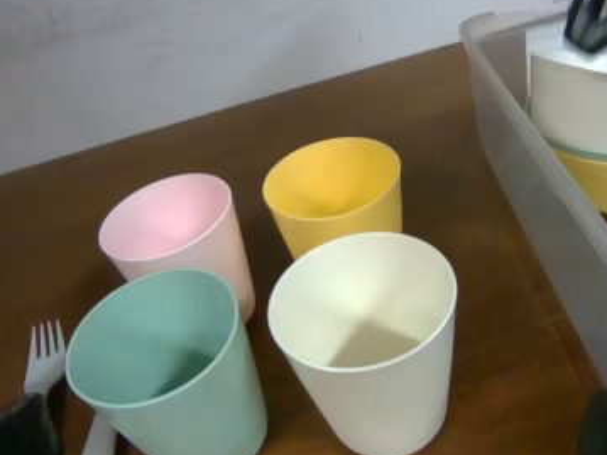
<question>If you counted objects on each side of the photo's vertical midline, which side's count, right or left, would leave out the green cup @ (x=163, y=374)?</question>
<answer>Right</answer>
<question>Suppose the image is mirrored so that its left and right trade places. Is the green cup @ (x=163, y=374) then on the right or left side?</question>
<answer>Right</answer>
<question>Is the gripper's horizontal pixel coordinate larger or smaller than the pink cup @ (x=171, y=230)'s, when x is measured from the right edge of the camera image?</question>
<answer>Smaller</answer>
<question>Measuring the gap starting at the pink cup @ (x=171, y=230) and ending at the gripper, which direction would the ruler point, from the camera's view, right or left?</question>
<answer>Right</answer>
